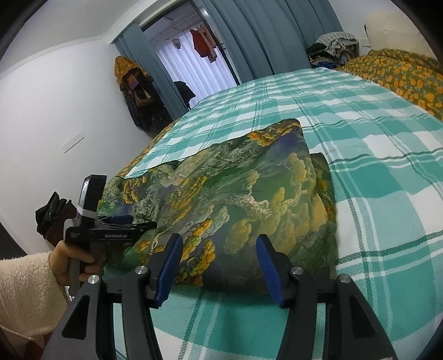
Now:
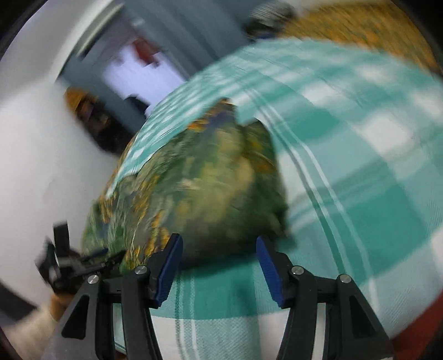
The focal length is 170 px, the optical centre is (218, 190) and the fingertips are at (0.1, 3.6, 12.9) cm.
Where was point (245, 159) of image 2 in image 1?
[319, 197]
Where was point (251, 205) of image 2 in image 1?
[320, 249]
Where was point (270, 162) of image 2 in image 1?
[332, 205]
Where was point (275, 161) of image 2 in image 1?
[335, 204]
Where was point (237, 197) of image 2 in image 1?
[308, 236]
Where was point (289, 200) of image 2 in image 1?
[342, 252]
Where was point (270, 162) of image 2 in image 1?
[332, 206]
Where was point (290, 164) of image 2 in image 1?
[347, 213]
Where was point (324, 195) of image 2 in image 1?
[373, 257]
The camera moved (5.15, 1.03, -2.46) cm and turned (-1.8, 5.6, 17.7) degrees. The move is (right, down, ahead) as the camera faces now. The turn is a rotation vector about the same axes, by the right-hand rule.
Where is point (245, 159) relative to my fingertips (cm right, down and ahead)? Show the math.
Match in image 1: (319, 197)
Lens distortion: too large to triangulate
Depth: about 18.3 cm
Right of the camera: about 2.9 cm
Down from the camera: about -3.5 cm
From the fingertips = (right, down, depth) - fingertips = (2.9, -3.5, 18.3) - (0.1, 3.6, 12.9) = (2.8, -7.1, 5.4) cm
Would closing now pinch that exact spot? no
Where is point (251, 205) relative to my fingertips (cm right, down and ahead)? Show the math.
Match in image 1: (320, 249)
Lens distortion: too large to triangulate
Depth: about 15.5 cm
Right of the camera = (x - centre x) * depth / focal length = (251 - 218) * 15.5 / 170 = 3.0 cm
Down from the camera = (y - centre y) * depth / focal length = (205 - 190) * 15.5 / 170 = 1.4 cm
From the fingertips = (right, down, depth) - fingertips = (3.0, 1.4, 15.5) - (0.1, 3.6, 12.9) = (2.9, -2.2, 2.6) cm
Would closing now pinch that exact spot? no
